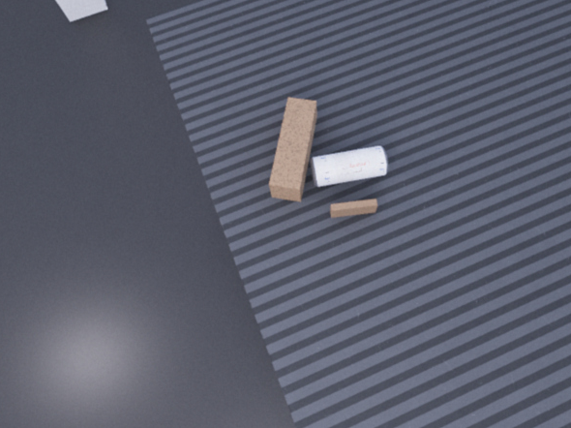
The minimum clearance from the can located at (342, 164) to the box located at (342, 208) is 4.3 centimeters.
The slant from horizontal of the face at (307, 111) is 0°.
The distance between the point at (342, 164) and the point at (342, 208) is 7.9 centimeters.
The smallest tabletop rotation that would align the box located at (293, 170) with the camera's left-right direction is 79°.
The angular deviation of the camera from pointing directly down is 19°.
